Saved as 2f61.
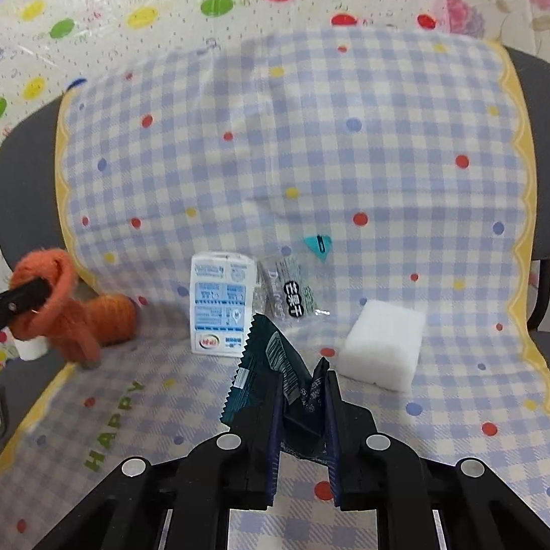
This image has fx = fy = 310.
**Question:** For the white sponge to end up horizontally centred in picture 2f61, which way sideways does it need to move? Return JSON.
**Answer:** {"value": "left"}

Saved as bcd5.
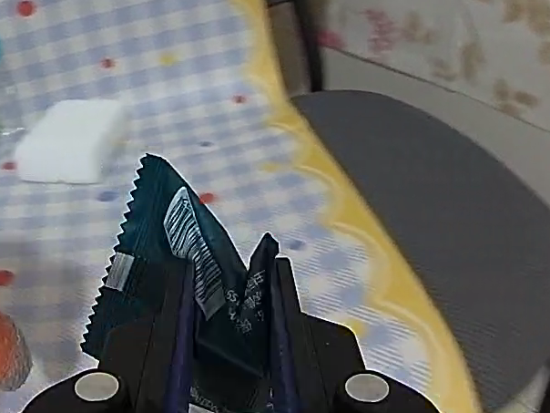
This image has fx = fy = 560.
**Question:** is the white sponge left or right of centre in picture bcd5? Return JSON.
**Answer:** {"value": "left"}

